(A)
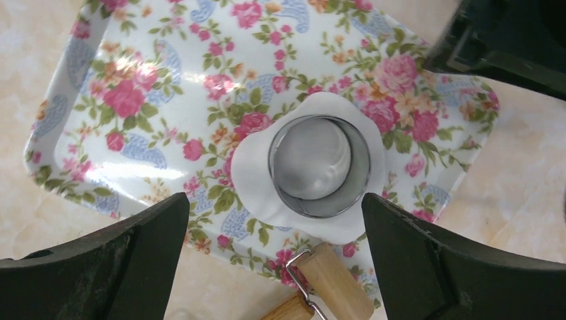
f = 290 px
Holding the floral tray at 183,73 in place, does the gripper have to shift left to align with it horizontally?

Yes.

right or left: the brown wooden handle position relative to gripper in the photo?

Right.

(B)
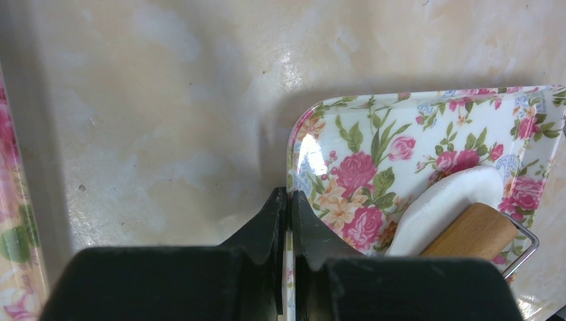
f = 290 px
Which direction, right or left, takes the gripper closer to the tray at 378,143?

Right.

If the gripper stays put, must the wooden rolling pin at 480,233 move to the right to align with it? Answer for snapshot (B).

No.

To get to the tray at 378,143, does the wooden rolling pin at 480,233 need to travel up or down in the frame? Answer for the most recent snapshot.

Up.

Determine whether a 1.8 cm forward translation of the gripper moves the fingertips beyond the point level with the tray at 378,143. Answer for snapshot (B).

No.

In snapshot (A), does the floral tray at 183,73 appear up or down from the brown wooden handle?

Up.

